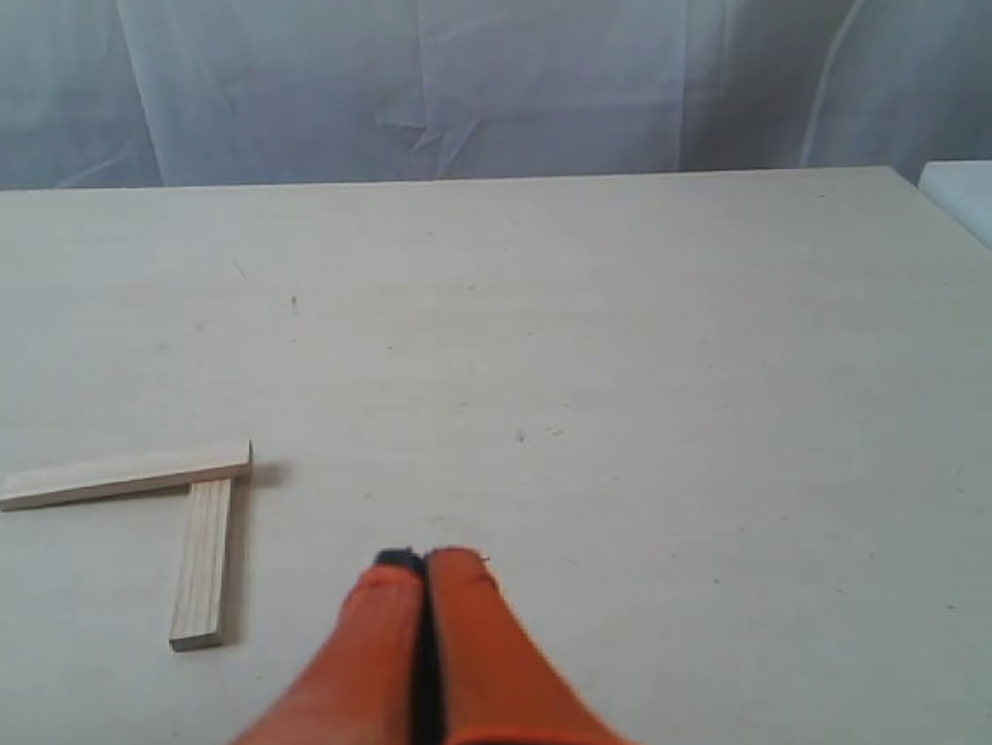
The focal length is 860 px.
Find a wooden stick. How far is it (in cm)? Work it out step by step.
Position in the image: (122, 475)
Endpoints: (0, 493), (251, 456)
Span in pixels = sqrt((251 - 0)^2 + (493 - 456)^2) = 254 px
Physical span: about 11.3 cm
Distance = focal length * physical span / span in pixels = 860 * 11.3 / 254 = 38.3 cm
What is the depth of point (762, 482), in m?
0.390
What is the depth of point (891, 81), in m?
0.746
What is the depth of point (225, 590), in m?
0.344
